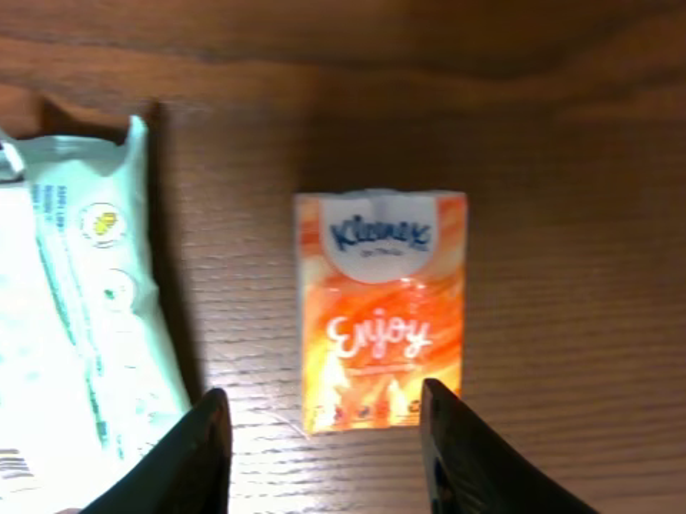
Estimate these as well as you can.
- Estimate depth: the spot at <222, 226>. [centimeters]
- Approx. 15.8 cm.
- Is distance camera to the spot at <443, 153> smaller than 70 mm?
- Nope.
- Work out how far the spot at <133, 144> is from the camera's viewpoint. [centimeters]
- Approx. 13.5 cm.
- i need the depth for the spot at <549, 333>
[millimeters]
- Approx. 179 mm.
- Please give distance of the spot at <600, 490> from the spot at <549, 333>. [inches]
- Approx. 2.8 in.
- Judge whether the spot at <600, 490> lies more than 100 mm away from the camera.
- Yep.
